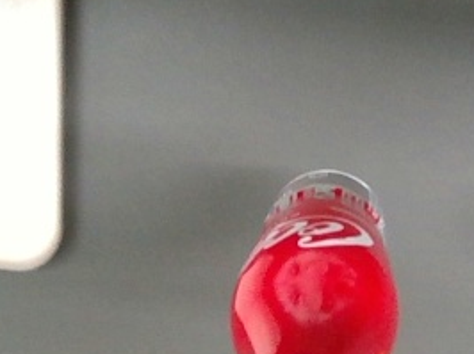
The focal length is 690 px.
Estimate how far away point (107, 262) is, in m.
0.496
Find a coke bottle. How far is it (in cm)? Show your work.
Location: (316, 296)
Edge pixels: (236, 346), (391, 346)
Apparent size = 391 - 236 = 155 px
True size ~ 4.2 cm
Depth = focal length * true size / apparent size = 690 * 4.2 / 155 = 18.7 cm
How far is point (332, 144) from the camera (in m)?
0.469
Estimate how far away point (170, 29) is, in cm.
45.6
